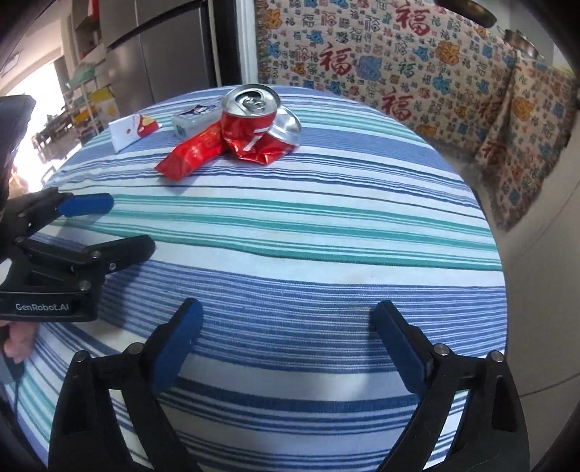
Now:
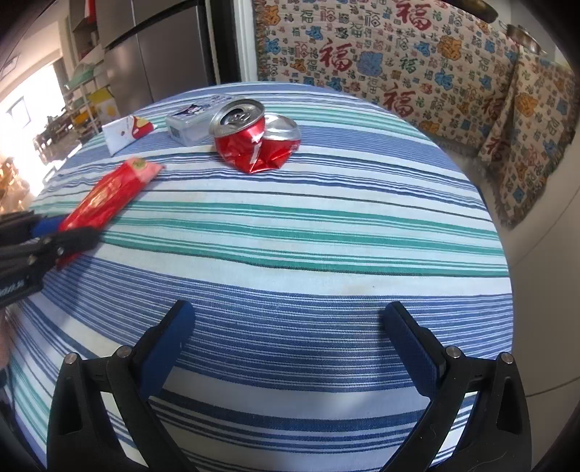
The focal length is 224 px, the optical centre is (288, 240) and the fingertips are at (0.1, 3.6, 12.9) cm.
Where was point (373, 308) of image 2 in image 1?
[372, 295]
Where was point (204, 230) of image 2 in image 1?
[212, 223]
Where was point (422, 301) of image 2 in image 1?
[418, 290]
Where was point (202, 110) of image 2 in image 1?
[208, 110]
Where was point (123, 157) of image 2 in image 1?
[129, 154]
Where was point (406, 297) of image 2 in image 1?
[403, 286]
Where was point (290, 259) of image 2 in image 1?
[295, 249]
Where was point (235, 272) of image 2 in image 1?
[242, 261]
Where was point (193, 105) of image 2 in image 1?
[198, 105]
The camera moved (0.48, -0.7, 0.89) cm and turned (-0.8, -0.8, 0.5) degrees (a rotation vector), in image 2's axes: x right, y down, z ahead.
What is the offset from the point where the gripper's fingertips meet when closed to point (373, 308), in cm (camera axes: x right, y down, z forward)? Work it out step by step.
Match in image 1: (372, 295)
Lens distortion: too large to triangulate
Depth ≈ 10.9 cm
Right of the camera ≈ 4.5 cm
Down from the camera ≈ 3.6 cm
From the fingertips = (right, down, depth) − fingertips = (4.5, 3.6, 10.9) − (0.1, 3.6, 12.9) = (4.4, 0.0, -2.0) cm
Would closing now pinch that exact spot? maybe
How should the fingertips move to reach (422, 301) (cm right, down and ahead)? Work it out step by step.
Match in image 1: (418, 290)
Lens distortion: too large to triangulate
Depth ≈ 10.9 cm
Right of the camera ≈ 7.8 cm
Down from the camera ≈ 3.5 cm
From the fingertips = (right, down, depth) − fingertips = (7.8, 3.5, 10.9) − (0.1, 3.6, 12.9) = (7.7, -0.1, -2.0) cm
Would closing now pinch that exact spot? no
